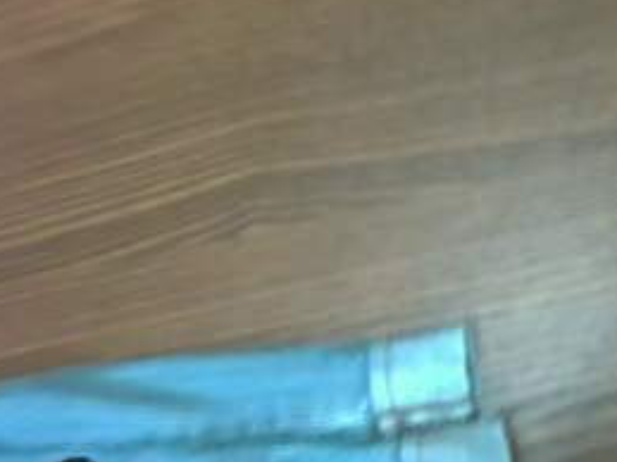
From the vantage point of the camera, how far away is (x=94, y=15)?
350 mm

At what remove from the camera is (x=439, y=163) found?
0.943 ft

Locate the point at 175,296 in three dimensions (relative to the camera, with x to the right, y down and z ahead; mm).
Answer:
(-48, 24, 307)

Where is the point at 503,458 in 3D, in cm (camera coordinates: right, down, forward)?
(6.6, 7.7, 25.4)

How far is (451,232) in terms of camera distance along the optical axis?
28.0 centimetres

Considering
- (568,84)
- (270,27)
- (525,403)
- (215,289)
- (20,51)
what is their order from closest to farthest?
(525,403)
(568,84)
(215,289)
(270,27)
(20,51)

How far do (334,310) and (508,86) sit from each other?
10.7 centimetres

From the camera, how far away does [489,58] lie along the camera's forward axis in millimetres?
292

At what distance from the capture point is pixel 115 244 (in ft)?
1.049

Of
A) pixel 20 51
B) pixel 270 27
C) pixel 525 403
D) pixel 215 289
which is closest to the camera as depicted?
pixel 525 403

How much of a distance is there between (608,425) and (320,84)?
168 millimetres

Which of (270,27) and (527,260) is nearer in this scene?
(527,260)

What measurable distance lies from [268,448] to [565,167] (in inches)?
5.77

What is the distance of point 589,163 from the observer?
0.270 m

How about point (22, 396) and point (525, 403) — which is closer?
point (525, 403)

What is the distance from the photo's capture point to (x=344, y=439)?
0.273 metres

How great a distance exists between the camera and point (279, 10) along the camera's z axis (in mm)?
324

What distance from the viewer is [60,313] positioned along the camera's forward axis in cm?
31.9

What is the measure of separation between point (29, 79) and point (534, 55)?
0.209 meters

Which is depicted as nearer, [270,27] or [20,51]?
[270,27]

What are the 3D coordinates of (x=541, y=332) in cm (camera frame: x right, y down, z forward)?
(8.1, 3.6, 26.1)

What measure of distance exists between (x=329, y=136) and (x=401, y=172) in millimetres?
32
